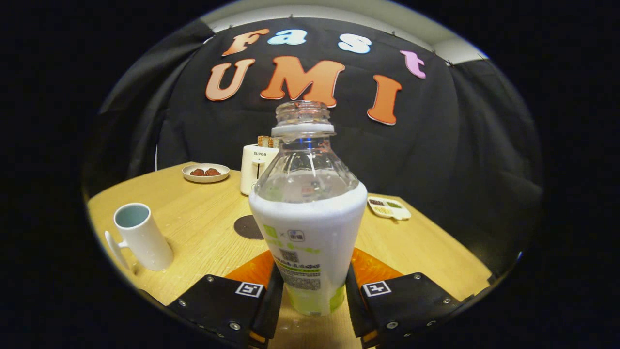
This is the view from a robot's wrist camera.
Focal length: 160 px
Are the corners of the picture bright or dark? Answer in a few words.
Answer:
Dark, almost black.
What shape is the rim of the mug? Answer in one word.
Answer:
Round
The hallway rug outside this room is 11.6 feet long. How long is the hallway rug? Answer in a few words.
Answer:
11.6 feet
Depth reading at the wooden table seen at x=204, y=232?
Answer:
24.2 centimeters.
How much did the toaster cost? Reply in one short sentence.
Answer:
I can't tell the toaster's price from the photo.
